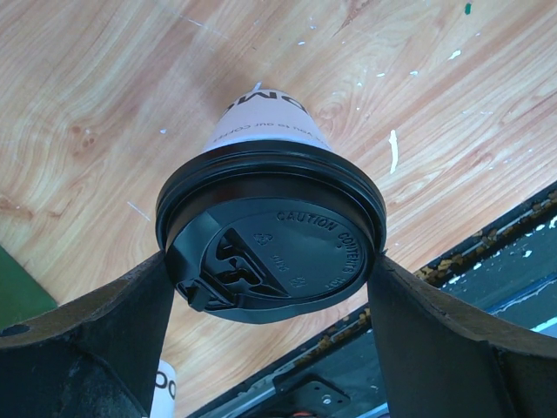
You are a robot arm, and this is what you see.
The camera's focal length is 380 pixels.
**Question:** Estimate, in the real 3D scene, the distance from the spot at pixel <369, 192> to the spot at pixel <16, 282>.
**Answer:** Approx. 0.312 m.

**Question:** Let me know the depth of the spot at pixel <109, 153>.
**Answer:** Approx. 0.263 m.

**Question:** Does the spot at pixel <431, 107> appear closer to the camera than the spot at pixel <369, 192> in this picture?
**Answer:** No.

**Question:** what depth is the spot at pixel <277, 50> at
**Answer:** Approx. 0.230 m.

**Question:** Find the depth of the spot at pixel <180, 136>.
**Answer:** Approx. 0.258 m.

